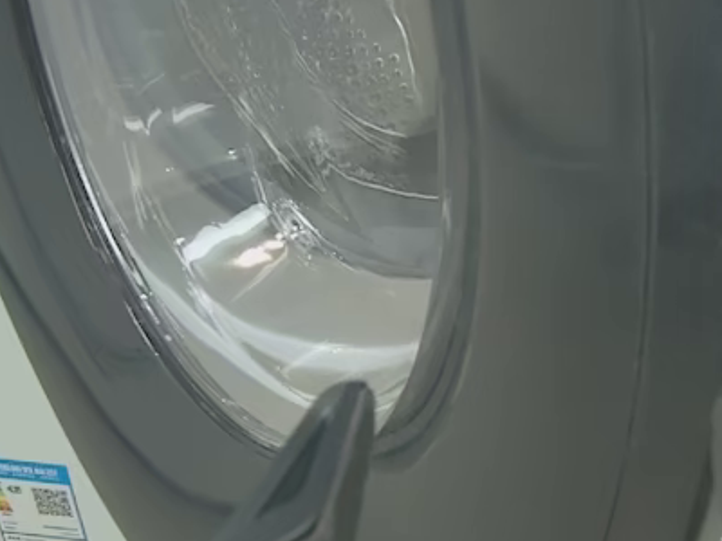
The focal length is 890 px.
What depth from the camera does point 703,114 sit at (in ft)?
0.363

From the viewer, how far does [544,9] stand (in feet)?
0.399

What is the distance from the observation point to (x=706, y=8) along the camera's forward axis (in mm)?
106

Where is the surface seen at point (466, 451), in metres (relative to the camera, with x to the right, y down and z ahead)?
(0.021, 0.036, 0.171)

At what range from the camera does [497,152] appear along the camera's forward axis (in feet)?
0.459

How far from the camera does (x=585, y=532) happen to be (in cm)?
15.2

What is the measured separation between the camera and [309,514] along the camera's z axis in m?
0.093

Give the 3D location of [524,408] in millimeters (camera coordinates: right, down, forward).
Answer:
(29, 25, 153)

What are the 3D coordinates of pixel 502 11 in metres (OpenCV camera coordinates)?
(0.021, -0.038, 0.128)

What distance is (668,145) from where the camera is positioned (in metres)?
0.114

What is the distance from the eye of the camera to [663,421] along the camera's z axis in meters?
0.132

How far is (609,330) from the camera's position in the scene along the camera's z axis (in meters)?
0.132
